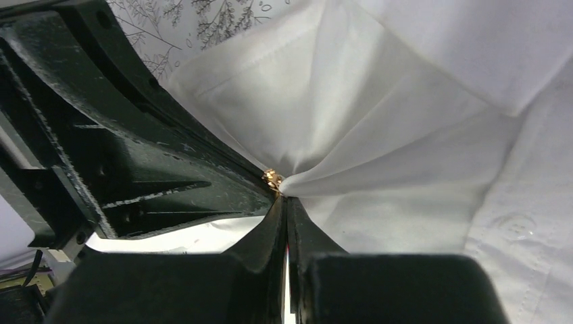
Q: What's the depth to the surface at x=456, y=90? I need it in mm.
A: 108 mm.
Q: What's the depth to the surface at x=338, y=212? I need it in mm.
A: 152 mm.
Q: What's the depth to the surface at x=301, y=116? I need it in mm.
A: 150 mm.
Q: What's the depth to the surface at x=221, y=122? I need it in mm.
A: 180 mm.
Q: What's the depth to the surface at x=558, y=281? I need it in mm.
A: 106 mm.
Q: What's the depth to the surface at x=335, y=173? I need it in mm.
A: 138 mm.
Q: Quick one: depth of the surface at x=117, y=231? I need it in mm.
A: 140 mm.
